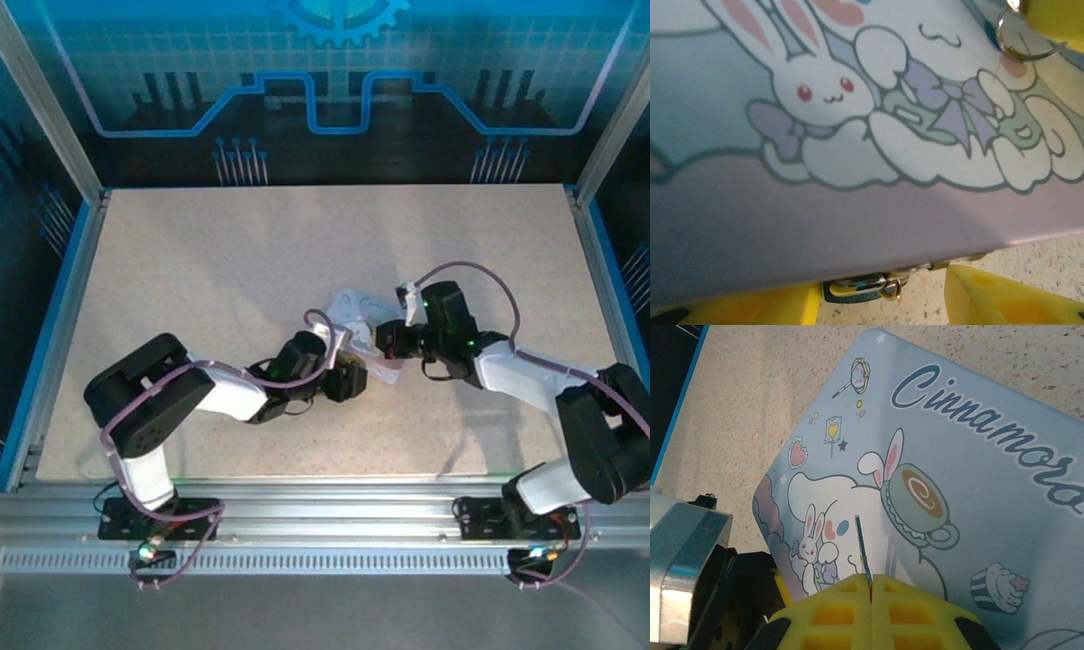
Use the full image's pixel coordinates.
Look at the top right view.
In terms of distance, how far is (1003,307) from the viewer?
6.7 cm

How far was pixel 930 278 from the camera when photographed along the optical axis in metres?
0.12

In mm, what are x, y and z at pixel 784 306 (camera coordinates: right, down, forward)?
(-18, 32, 65)

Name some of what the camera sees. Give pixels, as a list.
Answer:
- wire ring (1020, 43)
- padlock (858, 284)

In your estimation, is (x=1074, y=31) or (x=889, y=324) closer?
(x=1074, y=31)

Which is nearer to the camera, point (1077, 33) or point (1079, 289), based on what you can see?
point (1077, 33)

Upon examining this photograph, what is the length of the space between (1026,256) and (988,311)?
11.5 centimetres

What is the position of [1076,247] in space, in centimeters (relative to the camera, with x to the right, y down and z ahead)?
(13.2, 5.3, 18.1)

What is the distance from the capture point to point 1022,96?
63 millimetres

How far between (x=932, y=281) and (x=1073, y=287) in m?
0.10

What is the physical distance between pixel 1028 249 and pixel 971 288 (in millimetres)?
111

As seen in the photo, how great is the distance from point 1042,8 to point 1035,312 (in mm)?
64

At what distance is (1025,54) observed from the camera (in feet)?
0.21

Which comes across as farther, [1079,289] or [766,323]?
[1079,289]

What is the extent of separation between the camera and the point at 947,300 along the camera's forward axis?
3.54 inches

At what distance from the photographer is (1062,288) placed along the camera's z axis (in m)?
0.16

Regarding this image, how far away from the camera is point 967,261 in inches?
5.36

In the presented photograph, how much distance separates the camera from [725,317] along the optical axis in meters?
0.06
